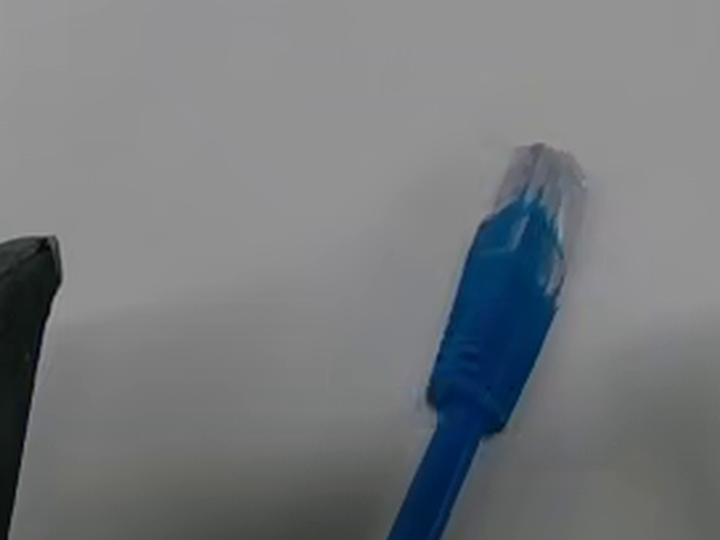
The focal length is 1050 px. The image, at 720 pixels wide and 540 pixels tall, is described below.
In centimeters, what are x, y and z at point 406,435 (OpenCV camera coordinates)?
(0.5, 1.9, 12.8)

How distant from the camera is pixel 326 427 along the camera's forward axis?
126 mm

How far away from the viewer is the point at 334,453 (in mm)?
125

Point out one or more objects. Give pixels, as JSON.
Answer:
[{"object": "blue cable", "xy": [483, 334]}]

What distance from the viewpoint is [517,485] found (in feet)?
0.419

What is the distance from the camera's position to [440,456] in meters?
0.121

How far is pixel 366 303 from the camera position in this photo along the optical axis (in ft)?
0.449

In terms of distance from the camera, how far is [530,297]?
0.426 feet

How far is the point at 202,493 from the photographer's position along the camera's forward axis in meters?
0.118

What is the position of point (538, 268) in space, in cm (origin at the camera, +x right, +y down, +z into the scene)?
(2.2, 0.0, 13.2)

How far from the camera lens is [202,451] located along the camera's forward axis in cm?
12.1
